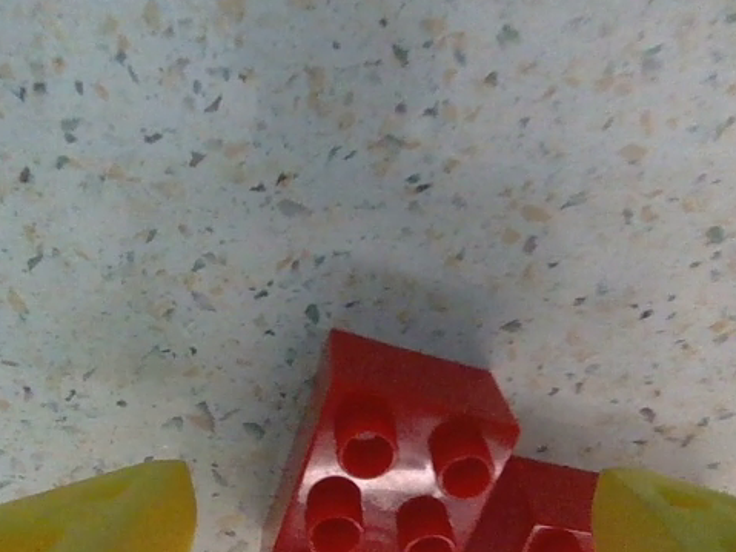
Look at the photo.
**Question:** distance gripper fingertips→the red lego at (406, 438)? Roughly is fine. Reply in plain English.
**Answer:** The separation between the fingertips and the red lego at (406, 438) measures 1 centimeter.

